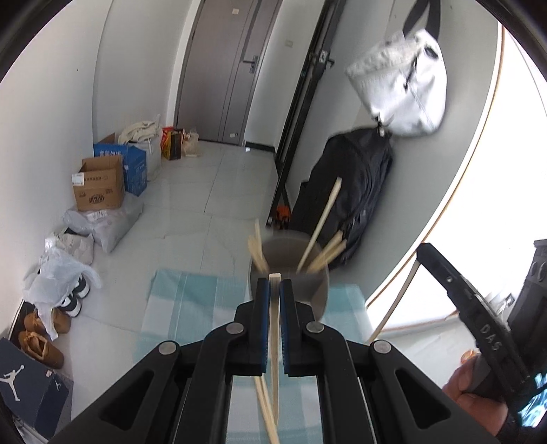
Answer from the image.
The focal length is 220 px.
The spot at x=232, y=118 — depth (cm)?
Somewhere near 223.8 cm.
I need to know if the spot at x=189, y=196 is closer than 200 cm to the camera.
Yes.
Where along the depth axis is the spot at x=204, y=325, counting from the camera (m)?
About 0.323 m.
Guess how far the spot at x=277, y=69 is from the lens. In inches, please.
It's 75.2 in away.
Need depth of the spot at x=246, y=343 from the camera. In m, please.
Looks like 0.073 m.
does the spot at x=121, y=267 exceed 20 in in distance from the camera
Yes.
